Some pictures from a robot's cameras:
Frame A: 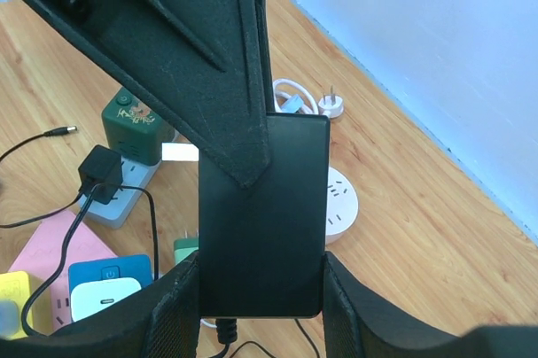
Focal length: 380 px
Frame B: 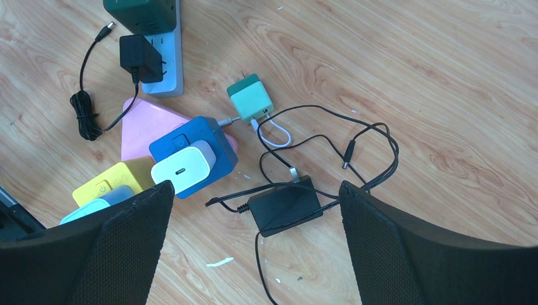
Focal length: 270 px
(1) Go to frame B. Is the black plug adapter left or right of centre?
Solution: left
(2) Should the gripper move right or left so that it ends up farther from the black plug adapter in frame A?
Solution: right
